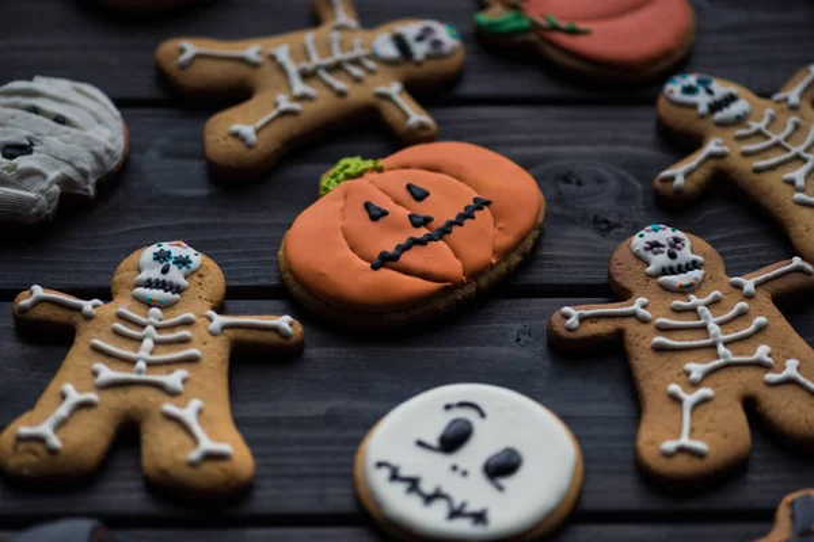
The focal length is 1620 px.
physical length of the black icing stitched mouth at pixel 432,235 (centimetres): 4.0
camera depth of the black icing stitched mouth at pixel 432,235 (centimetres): 47.6
